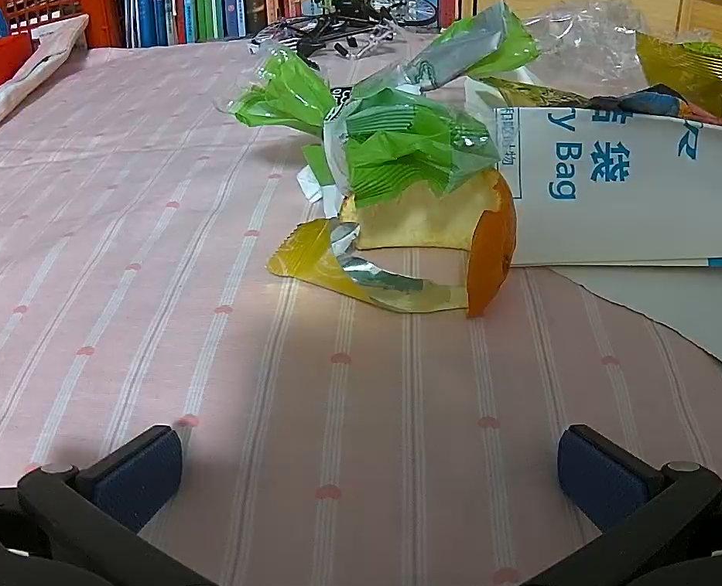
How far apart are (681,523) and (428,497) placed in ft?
0.26

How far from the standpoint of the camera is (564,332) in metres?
0.19

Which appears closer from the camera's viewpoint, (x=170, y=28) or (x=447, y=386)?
(x=447, y=386)

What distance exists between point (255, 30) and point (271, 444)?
1.806 ft

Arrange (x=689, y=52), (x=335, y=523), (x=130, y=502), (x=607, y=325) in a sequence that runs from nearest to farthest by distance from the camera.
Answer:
1. (x=130, y=502)
2. (x=335, y=523)
3. (x=607, y=325)
4. (x=689, y=52)

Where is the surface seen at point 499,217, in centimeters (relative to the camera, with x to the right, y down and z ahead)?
(4.3, -2.4, 17.6)

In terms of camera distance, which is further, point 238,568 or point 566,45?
point 566,45

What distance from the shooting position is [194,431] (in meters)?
0.16

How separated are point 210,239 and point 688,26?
575mm

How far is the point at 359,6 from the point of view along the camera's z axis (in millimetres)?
576

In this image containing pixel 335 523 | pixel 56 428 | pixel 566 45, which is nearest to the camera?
pixel 335 523

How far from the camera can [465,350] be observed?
0.601ft

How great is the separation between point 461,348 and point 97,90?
39.5cm

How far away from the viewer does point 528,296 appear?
0.20m

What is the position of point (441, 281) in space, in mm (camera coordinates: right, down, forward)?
(29, -4, 207)

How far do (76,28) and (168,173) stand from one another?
1.132 feet

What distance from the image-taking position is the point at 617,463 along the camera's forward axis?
0.11 m

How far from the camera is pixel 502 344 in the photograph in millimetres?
185

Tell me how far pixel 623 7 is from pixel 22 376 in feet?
1.18

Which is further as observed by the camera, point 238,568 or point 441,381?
point 441,381

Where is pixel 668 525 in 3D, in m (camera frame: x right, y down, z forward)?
(0.044, 0.033, 0.070)

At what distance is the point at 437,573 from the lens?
125 millimetres

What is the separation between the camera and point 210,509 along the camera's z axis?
13.9 cm
